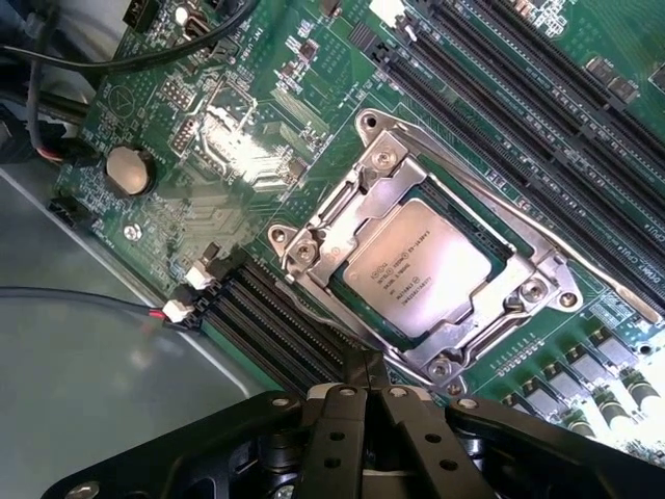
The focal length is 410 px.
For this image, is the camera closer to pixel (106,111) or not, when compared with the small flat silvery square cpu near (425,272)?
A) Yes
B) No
B
